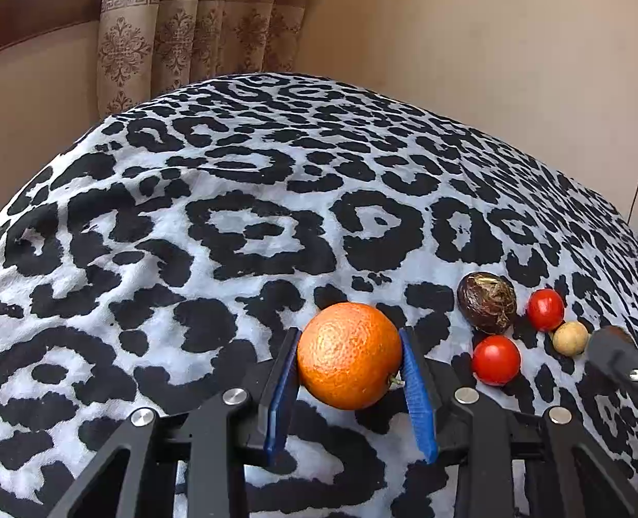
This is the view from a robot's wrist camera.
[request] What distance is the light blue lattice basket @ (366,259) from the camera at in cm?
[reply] I can't find the light blue lattice basket in this picture.
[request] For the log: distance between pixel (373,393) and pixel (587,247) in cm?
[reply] Approximately 34.2 cm
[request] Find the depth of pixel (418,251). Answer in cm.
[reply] Approximately 21.1 cm
